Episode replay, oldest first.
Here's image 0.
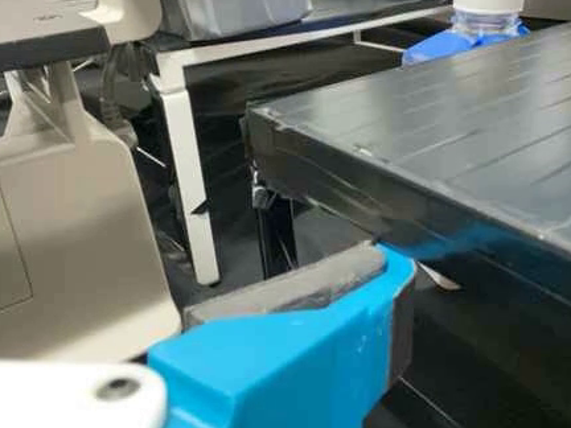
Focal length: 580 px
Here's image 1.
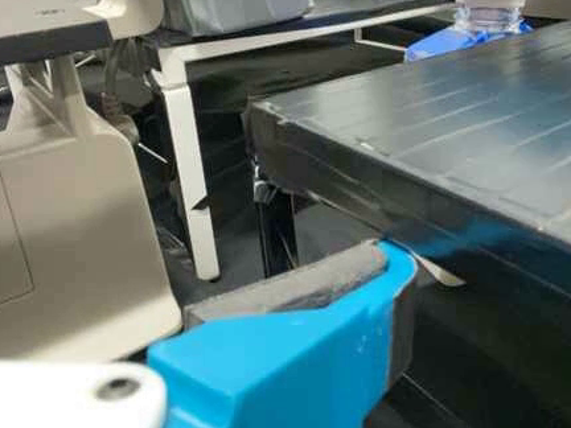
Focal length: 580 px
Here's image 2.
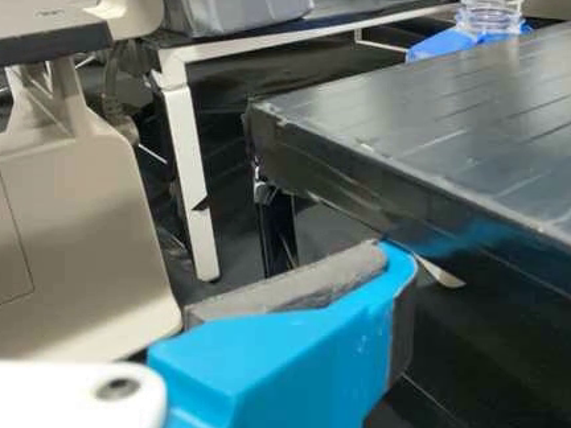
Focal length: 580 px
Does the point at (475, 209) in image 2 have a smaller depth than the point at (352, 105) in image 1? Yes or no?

yes

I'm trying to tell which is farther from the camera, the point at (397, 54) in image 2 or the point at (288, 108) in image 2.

the point at (397, 54) in image 2

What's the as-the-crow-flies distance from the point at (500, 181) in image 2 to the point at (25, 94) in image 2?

311 millimetres

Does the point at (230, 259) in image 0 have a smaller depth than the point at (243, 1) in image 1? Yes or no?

no

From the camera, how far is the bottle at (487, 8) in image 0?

304 millimetres

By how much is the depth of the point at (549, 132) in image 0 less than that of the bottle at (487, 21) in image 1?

139 millimetres

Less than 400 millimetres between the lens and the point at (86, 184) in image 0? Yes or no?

yes

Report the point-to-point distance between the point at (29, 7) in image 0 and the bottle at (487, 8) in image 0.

240 millimetres

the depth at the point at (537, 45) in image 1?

264 millimetres

